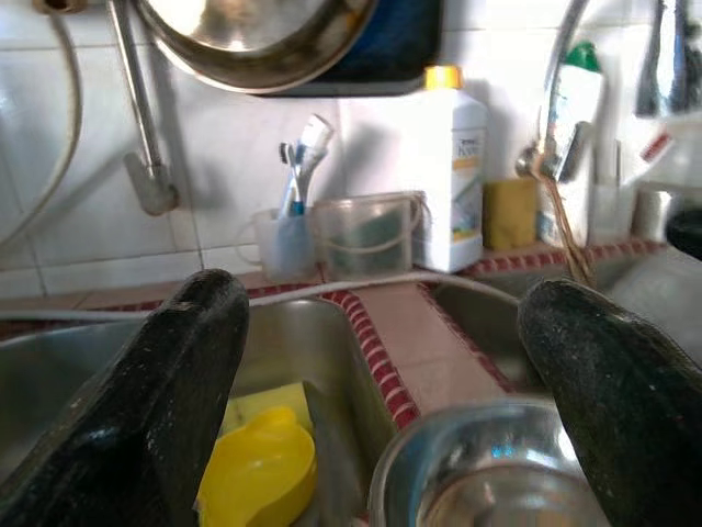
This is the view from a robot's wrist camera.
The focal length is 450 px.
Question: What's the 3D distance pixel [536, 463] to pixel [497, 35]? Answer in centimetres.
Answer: around 50.3 centimetres

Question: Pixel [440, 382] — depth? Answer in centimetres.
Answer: around 31.2 centimetres

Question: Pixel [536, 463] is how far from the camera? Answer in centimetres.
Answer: around 22.8 centimetres

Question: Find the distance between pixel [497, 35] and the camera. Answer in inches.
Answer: around 21.4 inches

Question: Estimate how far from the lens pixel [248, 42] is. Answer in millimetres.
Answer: around 428 millimetres

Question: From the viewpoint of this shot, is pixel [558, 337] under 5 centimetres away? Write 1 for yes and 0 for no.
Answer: 0

